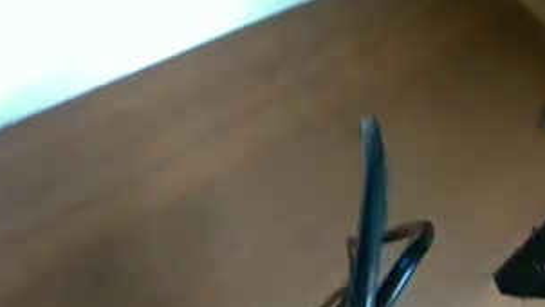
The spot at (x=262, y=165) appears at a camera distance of 643 mm.
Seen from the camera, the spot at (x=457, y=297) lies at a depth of 600 mm.
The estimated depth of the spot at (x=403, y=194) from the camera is 661 mm.
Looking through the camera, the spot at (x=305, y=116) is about 693 mm away.
